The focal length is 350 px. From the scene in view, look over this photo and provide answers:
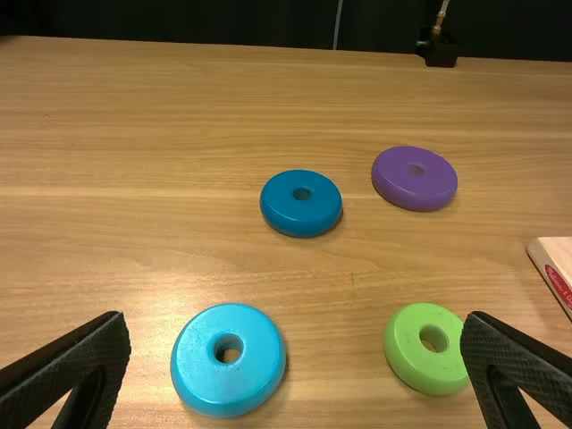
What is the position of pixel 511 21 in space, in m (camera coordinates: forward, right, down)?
(0.556, 0.357, -0.308)

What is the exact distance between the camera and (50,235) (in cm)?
26.2

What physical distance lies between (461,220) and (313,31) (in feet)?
1.328

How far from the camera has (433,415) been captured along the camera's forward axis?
0.190 metres

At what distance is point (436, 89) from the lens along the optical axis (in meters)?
0.482

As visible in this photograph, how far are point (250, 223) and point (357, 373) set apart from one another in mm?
136

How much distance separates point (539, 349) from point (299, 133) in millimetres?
338

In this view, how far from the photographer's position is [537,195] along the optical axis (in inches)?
13.06

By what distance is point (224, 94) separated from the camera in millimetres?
434

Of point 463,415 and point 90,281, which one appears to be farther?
point 90,281

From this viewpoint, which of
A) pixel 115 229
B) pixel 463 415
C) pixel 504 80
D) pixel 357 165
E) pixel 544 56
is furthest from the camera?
pixel 544 56

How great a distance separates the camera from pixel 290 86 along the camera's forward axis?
18.16 inches

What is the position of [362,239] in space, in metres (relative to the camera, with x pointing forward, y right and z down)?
(0.278, 0.058, 0.022)

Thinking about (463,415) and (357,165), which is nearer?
(463,415)

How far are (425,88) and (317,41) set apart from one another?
0.196 metres

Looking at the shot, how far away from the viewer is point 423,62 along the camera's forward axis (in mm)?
550

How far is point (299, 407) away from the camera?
0.622 feet

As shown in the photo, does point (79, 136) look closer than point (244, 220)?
No

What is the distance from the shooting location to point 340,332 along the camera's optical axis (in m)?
0.222

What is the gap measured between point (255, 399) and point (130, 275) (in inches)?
4.92

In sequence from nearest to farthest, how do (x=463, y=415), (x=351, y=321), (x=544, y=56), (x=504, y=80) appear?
(x=463, y=415), (x=351, y=321), (x=504, y=80), (x=544, y=56)

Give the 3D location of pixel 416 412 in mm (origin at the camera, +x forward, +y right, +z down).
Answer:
(191, 70, 110)

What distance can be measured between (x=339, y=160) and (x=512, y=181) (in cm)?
17.3
